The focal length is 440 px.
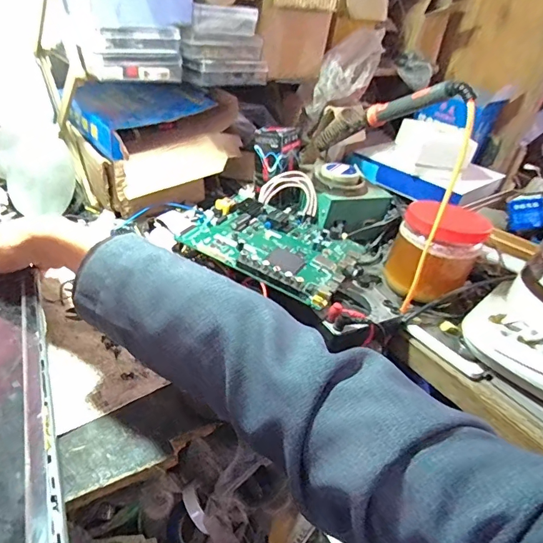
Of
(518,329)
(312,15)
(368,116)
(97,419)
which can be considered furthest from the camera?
(312,15)

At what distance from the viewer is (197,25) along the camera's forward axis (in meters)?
0.556

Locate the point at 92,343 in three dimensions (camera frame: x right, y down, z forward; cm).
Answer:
(-19.3, 7.8, 44.5)

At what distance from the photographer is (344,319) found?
469 mm

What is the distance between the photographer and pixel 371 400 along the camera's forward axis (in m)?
0.267

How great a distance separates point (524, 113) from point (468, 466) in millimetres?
915

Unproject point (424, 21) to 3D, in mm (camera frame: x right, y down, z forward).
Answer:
(277, -468, 907)

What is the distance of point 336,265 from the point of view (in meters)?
0.547

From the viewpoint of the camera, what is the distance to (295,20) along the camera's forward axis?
64.5cm

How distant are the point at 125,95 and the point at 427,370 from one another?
58.3cm

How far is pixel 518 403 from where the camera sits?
48.0 centimetres

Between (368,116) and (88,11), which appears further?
(368,116)

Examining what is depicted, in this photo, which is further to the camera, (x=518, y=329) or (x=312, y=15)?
(x=312, y=15)

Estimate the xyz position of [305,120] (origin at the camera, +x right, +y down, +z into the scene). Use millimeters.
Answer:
(50, -251, 767)

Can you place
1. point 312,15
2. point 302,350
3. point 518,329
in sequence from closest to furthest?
point 302,350
point 518,329
point 312,15

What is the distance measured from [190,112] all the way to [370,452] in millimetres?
530

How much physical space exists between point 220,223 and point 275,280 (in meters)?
0.133

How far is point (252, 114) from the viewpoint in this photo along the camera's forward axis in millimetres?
763

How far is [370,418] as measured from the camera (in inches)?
10.17

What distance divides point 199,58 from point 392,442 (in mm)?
509

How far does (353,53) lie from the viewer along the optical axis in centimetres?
74.8

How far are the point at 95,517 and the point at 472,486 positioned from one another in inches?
14.61

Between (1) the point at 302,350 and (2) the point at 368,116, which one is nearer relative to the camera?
(1) the point at 302,350
